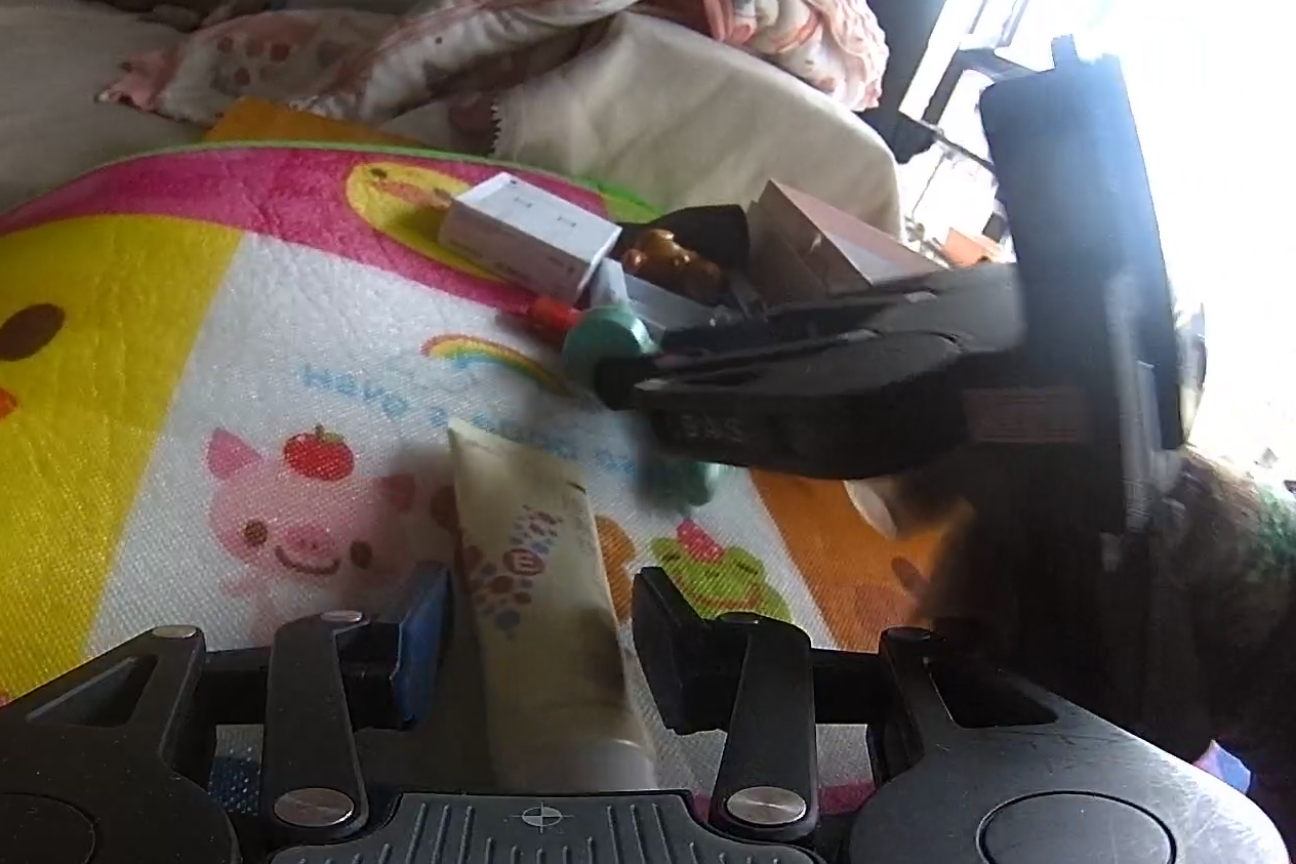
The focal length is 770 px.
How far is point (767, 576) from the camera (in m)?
0.225
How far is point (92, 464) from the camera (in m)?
0.158
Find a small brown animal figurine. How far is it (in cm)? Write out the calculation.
Position in the image: (658, 256)
Edges: (632, 245), (723, 285)
Apparent size = sqrt((723 - 632)^2 + (285 - 245)^2) = 99 px
Actual size ≈ 4.8 cm
Depth = focal length * actual size / apparent size = 770 * 4.8 / 99 = 37.3 cm
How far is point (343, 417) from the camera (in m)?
0.207
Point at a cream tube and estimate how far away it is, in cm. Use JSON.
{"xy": [562, 724], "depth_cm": 12.2}
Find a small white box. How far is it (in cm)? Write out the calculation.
Position in the image: (516, 229)
Edges: (454, 198), (594, 268)
Apparent size = sqrt((594 - 454)^2 + (268 - 198)^2) = 157 px
Actual size ≈ 6.8 cm
Depth = focal length * actual size / apparent size = 770 * 6.8 / 157 = 33.4 cm
